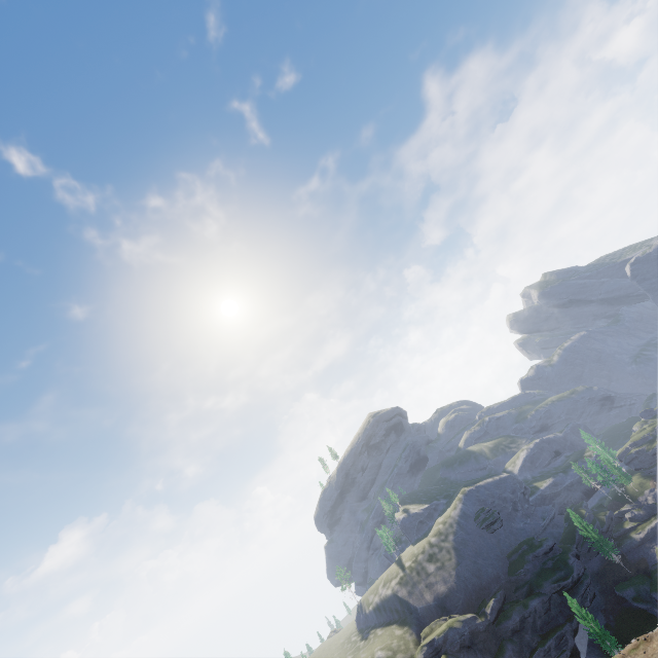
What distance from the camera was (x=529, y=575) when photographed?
78000 millimetres

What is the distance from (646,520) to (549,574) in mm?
28297

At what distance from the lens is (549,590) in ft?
241

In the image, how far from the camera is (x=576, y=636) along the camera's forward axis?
7088cm

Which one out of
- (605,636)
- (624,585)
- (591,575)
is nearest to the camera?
(605,636)

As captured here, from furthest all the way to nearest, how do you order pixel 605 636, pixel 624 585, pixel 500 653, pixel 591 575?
pixel 591 575
pixel 624 585
pixel 500 653
pixel 605 636

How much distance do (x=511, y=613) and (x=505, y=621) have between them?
2.27m

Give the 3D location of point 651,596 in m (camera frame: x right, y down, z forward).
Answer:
(66.62, 55.36, 68.00)

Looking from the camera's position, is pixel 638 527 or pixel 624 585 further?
pixel 638 527

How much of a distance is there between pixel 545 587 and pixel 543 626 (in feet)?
23.6

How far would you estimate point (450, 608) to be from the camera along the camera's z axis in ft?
255

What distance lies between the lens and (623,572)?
2955 inches

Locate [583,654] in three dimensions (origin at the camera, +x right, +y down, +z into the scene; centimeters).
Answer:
(5163, 6602, 6675)

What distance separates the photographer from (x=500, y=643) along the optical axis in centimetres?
6956

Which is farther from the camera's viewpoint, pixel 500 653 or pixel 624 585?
pixel 624 585

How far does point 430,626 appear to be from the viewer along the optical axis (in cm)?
7406

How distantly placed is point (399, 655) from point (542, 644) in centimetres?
2972

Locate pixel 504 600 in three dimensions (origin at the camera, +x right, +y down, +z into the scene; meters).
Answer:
(40.66, 63.08, 76.31)

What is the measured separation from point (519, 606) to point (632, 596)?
23.2 meters

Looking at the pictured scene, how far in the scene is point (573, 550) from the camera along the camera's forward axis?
78562 mm

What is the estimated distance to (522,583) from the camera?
78.4 meters

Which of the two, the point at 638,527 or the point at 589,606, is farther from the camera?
the point at 638,527

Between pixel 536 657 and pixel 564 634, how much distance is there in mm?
8026
